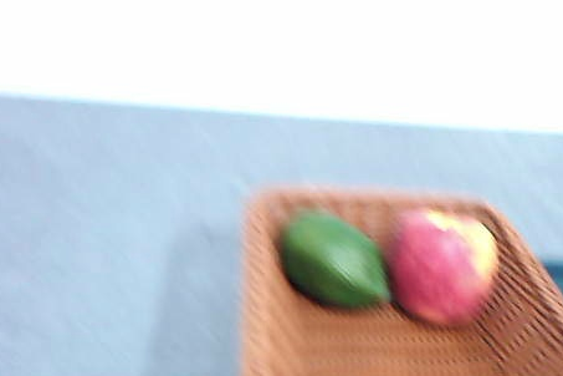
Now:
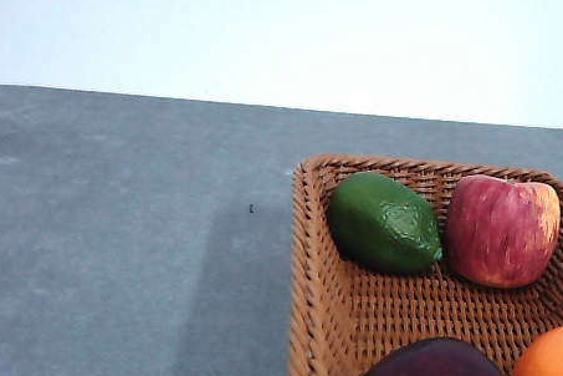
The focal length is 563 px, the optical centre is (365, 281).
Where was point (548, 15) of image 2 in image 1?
[501, 20]
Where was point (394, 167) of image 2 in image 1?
[344, 202]
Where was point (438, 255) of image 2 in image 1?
[384, 294]
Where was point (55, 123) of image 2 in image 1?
[6, 137]
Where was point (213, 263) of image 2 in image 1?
[171, 300]
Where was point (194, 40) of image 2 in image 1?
[146, 44]
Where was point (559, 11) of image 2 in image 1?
[512, 16]
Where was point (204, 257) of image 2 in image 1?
[162, 293]
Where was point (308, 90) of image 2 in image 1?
[265, 92]
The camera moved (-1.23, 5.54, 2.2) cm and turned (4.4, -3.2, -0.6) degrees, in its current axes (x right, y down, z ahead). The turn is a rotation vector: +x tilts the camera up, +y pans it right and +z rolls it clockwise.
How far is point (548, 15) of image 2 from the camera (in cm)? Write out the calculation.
Match in image 1: (501, 20)
Lens distortion: small
Corrected for the turn = (501, 20) rotated by (-4.4, 3.2, 0.6) degrees = (532, 69)
Parallax in y = 69 - 15 = 54 px
Pixels from centre = 69 - 281 = -212 px
Depth = (focal length · move down - pixels from centre · move ahead) / parallax = (563 · 5.54 - (-212) · 2.2) / 54 = (3119.02 - (-466.4)) / 54 = 3585.42 / 54 = 66.4 cm
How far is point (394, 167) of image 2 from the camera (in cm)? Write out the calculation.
Match in image 1: (344, 202)
Lens distortion: small
Corrected for the turn = (344, 202) rotated by (-4.4, 3.2, 0.6) degrees = (376, 246)
Parallax in y = 246 - 167 = 79 px
Pixels from centre = 246 - 281 = -35 px
Depth = (focal length · move down - pixels from centre · move ahead) / parallax = (563 · 5.54 - (-35) · 2.2) / 79 = (3119.02 - (-77)) / 79 = 3196.02 / 79 = 40.5 cm
